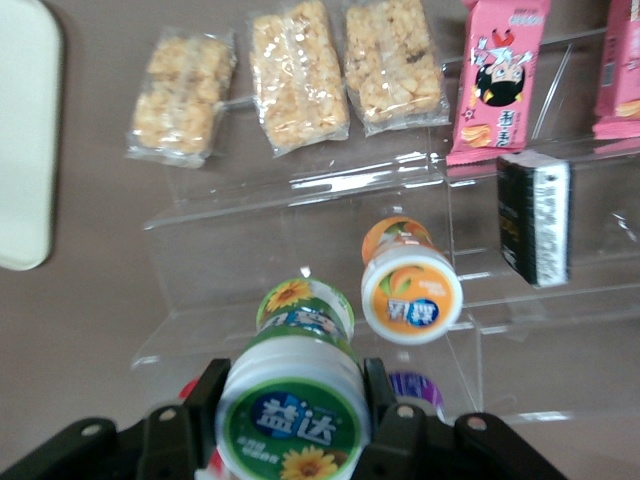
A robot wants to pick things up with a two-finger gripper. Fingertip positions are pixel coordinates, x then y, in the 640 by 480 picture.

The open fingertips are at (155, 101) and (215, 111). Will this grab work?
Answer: No

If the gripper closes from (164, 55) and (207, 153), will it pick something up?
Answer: No

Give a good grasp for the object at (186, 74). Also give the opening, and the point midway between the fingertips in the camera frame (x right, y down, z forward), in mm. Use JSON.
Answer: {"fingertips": [[137, 86], [237, 111]], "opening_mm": 88, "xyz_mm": [-117, -121, 326]}

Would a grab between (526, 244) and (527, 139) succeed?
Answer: No

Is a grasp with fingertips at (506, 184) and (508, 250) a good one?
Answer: No

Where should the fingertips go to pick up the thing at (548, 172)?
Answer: [[469, 206], [587, 215]]

